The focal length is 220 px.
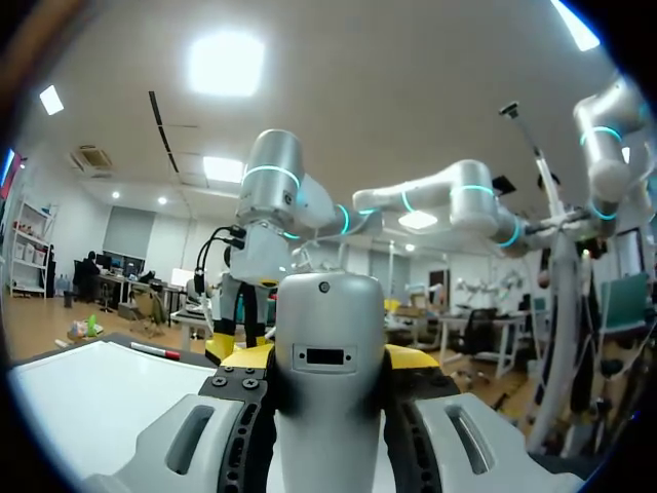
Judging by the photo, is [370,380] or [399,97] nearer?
[370,380]

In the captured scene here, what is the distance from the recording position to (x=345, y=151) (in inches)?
95.41

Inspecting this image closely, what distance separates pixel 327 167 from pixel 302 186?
8.627 feet

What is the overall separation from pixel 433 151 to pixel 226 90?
2301 millimetres

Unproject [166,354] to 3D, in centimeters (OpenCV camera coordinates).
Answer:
(-39.2, 23.6, 35.7)

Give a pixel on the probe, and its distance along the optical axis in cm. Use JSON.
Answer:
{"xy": [329, 381], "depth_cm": 7.2}

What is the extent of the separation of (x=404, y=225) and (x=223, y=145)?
3690 mm

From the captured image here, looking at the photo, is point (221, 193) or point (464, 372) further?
point (221, 193)

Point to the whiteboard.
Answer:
(83, 402)

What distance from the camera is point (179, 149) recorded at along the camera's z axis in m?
2.140

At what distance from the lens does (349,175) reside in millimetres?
2938

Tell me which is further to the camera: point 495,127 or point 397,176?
point 397,176

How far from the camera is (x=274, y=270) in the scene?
0.276 m

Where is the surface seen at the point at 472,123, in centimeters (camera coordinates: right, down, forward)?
(139.8, -131.5, 156.4)

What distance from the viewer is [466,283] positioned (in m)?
3.032

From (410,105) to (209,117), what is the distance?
2052 millimetres

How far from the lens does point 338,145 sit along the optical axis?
232.5cm

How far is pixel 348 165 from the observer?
2.715 metres

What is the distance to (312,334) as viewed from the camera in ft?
0.250
